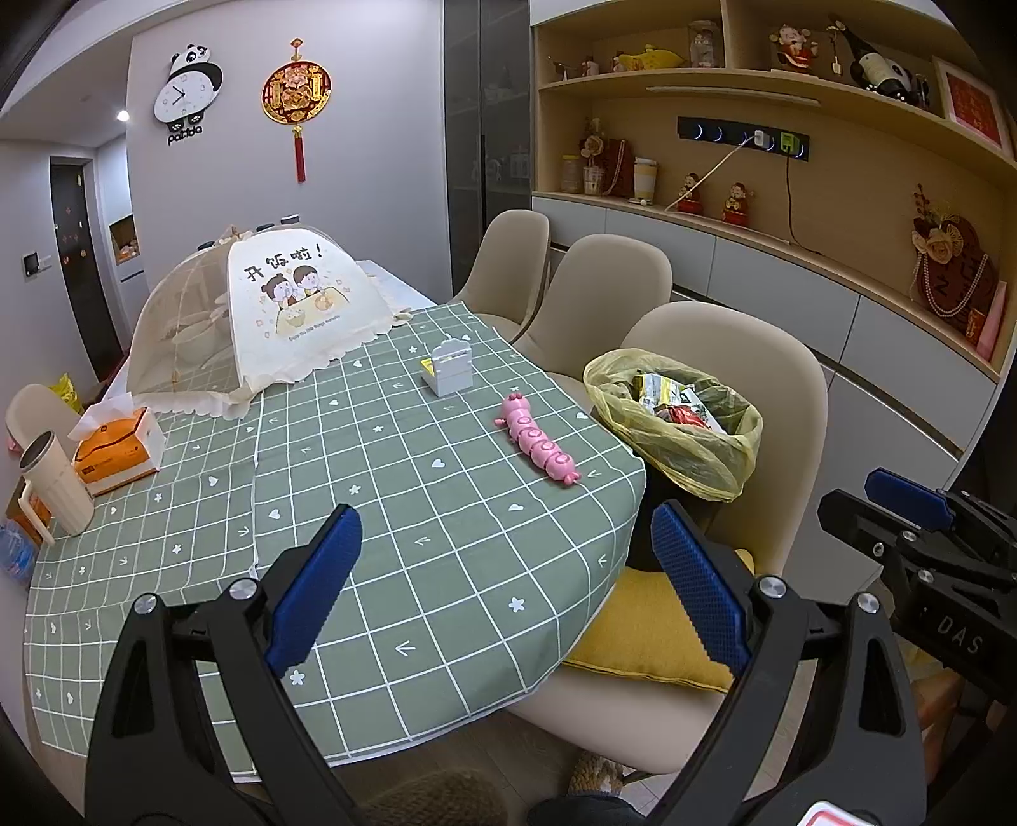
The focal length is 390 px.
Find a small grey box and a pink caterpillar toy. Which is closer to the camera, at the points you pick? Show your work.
Small grey box: at (448, 367), depth ≈ 54.5 cm
Pink caterpillar toy: at (538, 441), depth ≈ 44.5 cm
Compare the depths: 44.5 < 54.5
Closer: pink caterpillar toy
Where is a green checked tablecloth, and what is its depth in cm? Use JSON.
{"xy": [381, 482], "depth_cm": 42.2}
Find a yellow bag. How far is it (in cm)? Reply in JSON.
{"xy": [680, 438], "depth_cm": 42.7}
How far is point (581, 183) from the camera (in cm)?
137.6
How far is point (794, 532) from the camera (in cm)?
50.3
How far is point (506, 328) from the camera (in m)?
1.533
